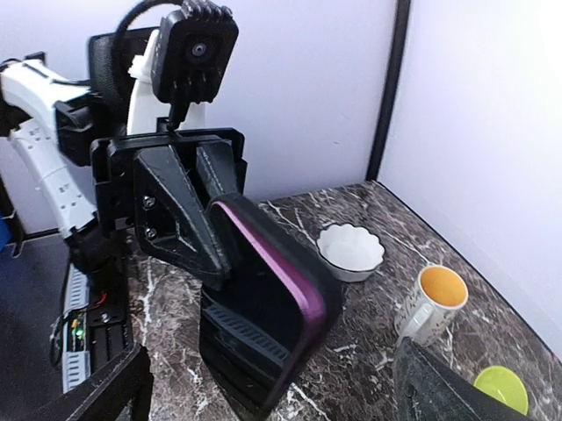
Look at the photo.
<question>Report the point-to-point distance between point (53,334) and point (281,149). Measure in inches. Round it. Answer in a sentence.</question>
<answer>A straight line from point (53,334) to point (281,149) would be 26 inches long.</answer>
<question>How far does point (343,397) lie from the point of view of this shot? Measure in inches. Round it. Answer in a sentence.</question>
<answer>From where the picture was taken, point (343,397) is about 14 inches away.</answer>
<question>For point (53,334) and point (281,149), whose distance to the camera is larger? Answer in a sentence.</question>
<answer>Of point (53,334) and point (281,149), the more distant from the viewpoint is point (281,149).</answer>
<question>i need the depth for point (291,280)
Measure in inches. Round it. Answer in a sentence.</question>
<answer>The z-distance from the camera to point (291,280) is 4 inches.</answer>
